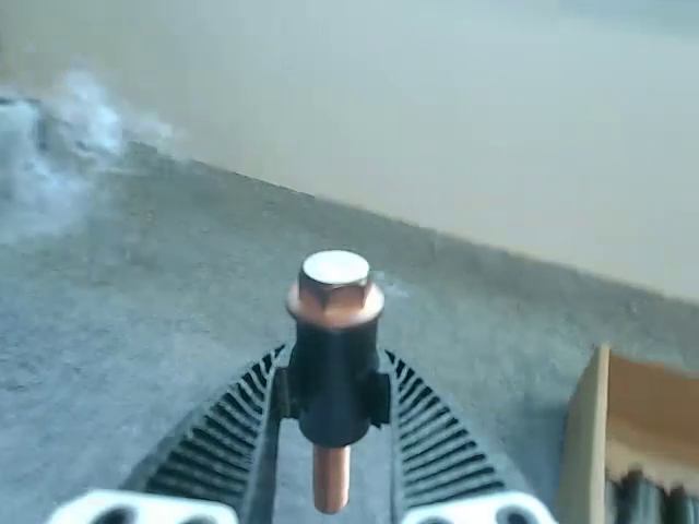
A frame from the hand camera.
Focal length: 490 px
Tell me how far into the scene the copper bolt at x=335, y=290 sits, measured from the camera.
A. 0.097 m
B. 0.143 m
A
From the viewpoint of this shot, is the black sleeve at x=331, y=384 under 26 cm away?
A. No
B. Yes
B
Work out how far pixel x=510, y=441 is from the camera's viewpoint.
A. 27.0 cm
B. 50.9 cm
A
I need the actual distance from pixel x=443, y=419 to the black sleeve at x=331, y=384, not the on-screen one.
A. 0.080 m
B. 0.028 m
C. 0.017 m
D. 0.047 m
B
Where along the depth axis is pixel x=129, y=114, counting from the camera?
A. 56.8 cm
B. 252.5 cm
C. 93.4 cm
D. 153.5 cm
A
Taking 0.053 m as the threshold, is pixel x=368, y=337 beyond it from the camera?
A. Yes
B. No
A
